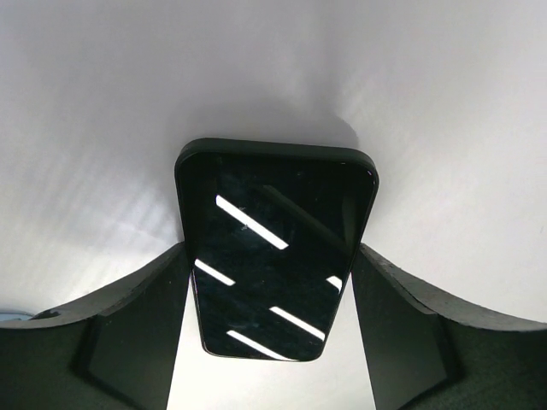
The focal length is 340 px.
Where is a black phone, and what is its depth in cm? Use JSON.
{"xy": [274, 213], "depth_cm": 12.3}
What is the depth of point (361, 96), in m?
0.11
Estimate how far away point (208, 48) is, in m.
0.09
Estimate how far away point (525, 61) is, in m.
0.10
